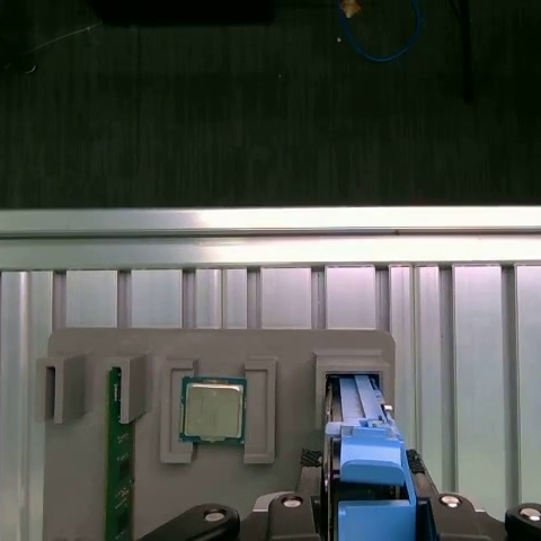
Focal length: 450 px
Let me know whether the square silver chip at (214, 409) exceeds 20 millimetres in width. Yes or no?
yes
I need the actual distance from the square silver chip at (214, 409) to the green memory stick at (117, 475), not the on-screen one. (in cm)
6.2 centimetres
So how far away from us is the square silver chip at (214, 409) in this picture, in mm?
250 millimetres
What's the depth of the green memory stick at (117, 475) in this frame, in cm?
24.3 centimetres
